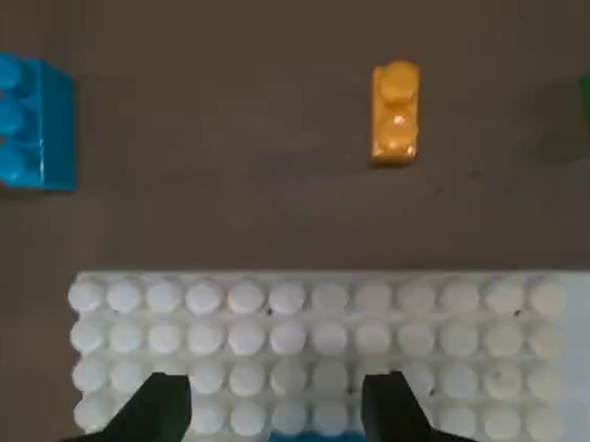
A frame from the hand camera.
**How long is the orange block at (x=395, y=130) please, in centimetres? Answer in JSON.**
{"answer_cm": 6.9}

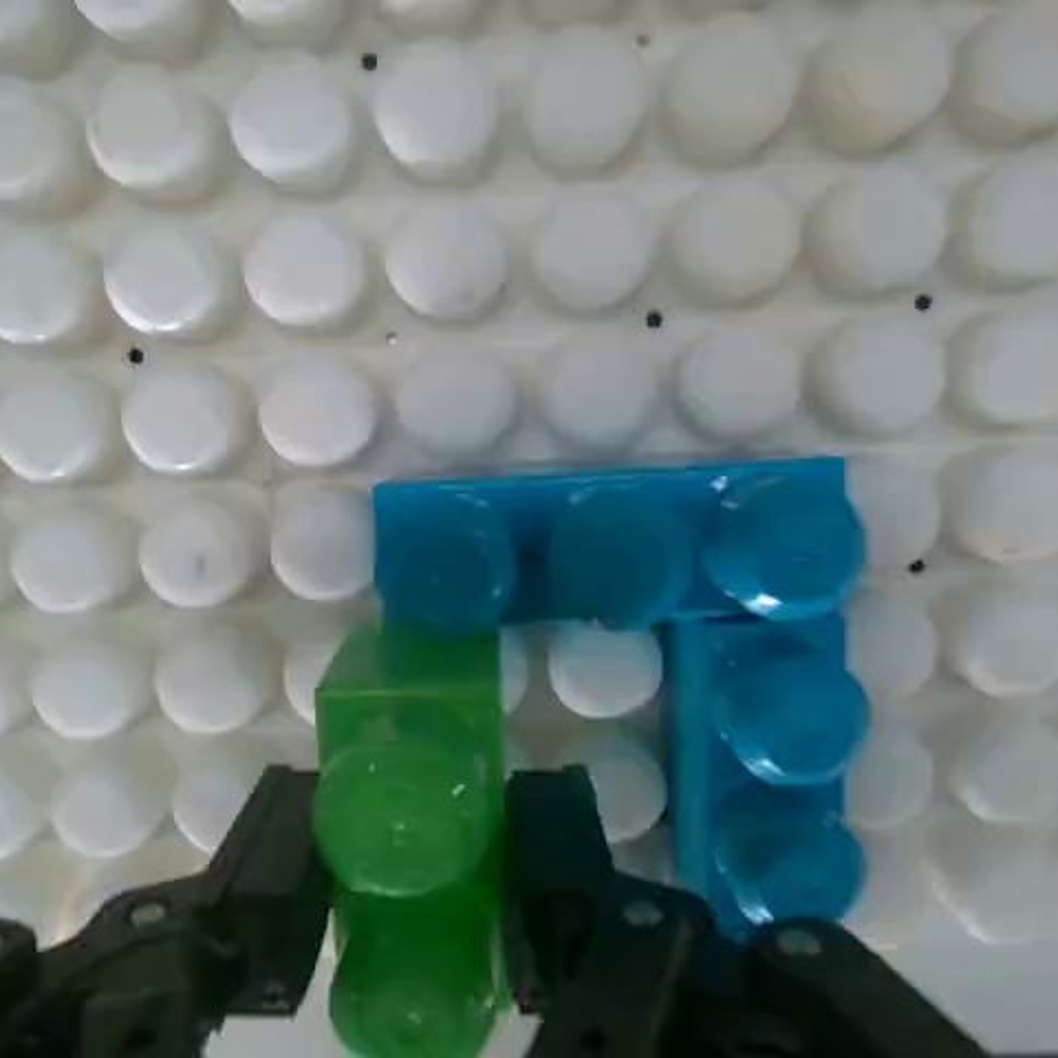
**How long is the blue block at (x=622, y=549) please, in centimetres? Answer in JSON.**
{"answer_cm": 9.0}

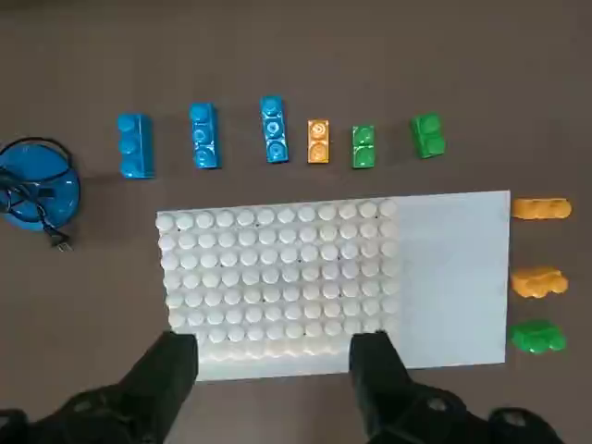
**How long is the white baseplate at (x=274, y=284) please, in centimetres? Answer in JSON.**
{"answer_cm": 55.7}

